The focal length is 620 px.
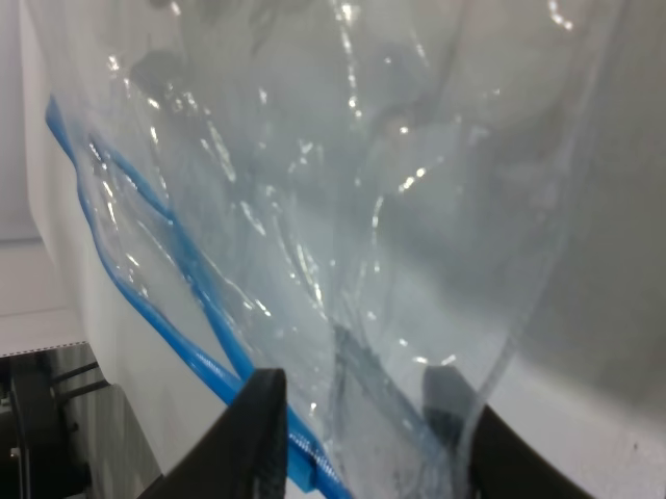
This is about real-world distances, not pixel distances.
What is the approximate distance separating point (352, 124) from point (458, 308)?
63 mm

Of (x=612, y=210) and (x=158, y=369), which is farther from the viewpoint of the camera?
(x=158, y=369)

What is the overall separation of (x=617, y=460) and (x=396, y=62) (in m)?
0.108

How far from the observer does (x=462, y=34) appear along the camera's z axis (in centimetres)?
14.8

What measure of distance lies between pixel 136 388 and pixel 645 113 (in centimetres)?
38.5

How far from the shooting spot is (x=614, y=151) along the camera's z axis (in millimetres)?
119

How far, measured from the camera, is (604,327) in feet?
0.406

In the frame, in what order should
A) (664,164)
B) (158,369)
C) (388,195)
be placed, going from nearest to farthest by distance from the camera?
1. (664,164)
2. (388,195)
3. (158,369)

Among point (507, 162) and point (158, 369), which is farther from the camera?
point (158, 369)

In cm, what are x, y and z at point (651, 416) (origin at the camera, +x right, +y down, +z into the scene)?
(6.0, 3.0, 11.7)

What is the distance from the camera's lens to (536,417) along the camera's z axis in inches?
5.53

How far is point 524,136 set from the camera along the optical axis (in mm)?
136

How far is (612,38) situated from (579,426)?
0.252ft

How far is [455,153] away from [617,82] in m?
0.042

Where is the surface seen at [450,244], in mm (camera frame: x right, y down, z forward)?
(30, -2, 157)

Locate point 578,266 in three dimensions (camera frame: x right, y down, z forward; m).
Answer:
(0.050, 0.003, 0.128)

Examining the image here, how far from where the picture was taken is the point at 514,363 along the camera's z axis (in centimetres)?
14.5

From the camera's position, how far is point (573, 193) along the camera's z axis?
12.7cm

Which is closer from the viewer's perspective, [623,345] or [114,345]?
[623,345]

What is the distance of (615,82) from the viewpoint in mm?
118

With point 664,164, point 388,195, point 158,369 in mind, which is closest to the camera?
point 664,164

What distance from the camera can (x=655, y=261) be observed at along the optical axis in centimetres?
11.4

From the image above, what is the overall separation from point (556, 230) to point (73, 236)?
0.489 meters
